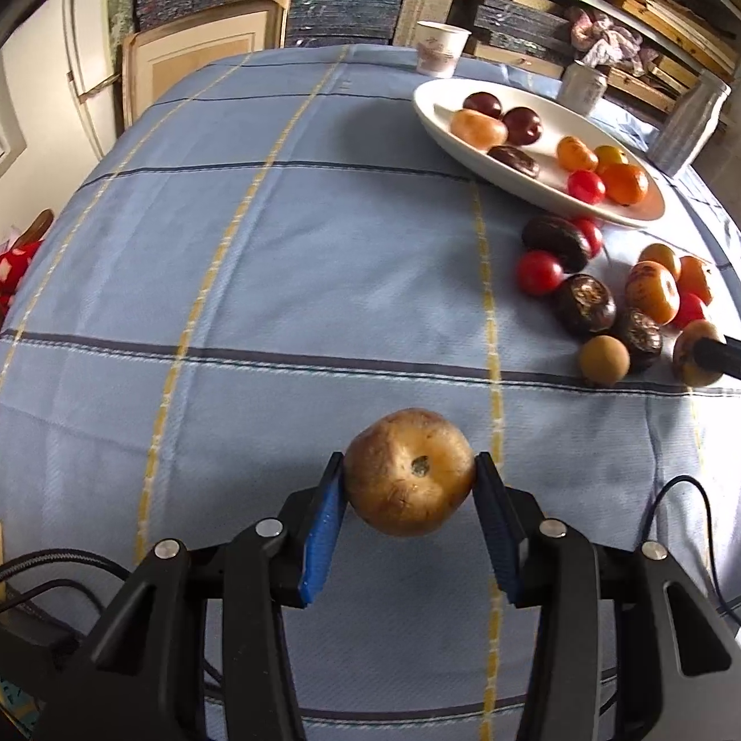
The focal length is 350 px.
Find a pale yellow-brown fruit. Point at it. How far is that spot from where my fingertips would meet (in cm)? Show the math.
Where the fingertips would meet: at (409, 467), depth ≈ 13.1 cm
Pale yellow-brown fruit: at (410, 467), depth ≈ 10.4 cm
Ahead = object depth - fingertip depth = 10.4 - 13.1 = -2.7 cm
Right of the fingertips ≈ 0.0 cm
Down from the fingertips ≈ -0.7 cm
Distance = √(ahead² + right² + down²) = √((-2.7)² + 0.0² + (-0.7)²) = 2.8 cm
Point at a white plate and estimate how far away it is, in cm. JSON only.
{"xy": [438, 98], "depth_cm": 25.9}
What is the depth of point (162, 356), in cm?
14.6
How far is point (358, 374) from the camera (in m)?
0.159
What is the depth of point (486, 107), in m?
0.249
